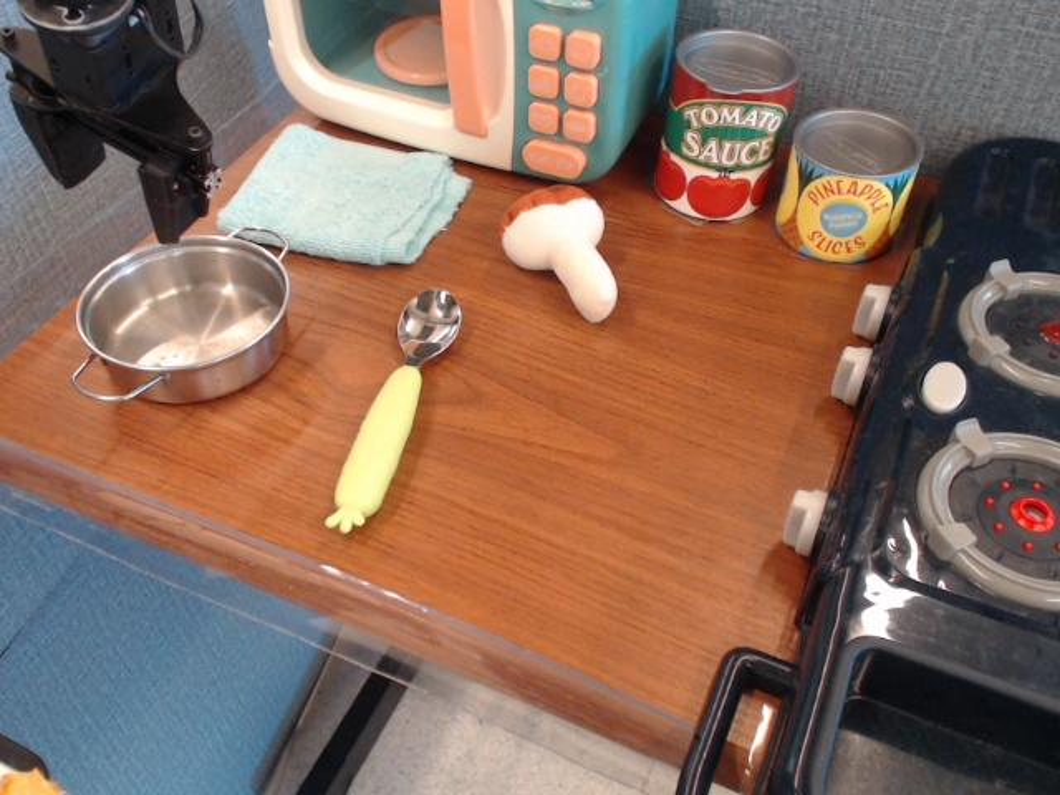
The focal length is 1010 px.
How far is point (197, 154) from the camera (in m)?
0.392
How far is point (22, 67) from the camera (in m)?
0.402
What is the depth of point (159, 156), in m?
0.403
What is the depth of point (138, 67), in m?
0.390
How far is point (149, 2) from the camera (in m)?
0.378
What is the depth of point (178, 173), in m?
0.404
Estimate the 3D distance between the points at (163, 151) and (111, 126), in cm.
3.1
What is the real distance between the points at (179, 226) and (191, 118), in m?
0.052
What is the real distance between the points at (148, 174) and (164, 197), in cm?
1.1
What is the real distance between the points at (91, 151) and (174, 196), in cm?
7.4
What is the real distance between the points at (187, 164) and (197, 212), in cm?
4.6
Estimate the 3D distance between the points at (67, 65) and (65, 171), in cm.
7.7
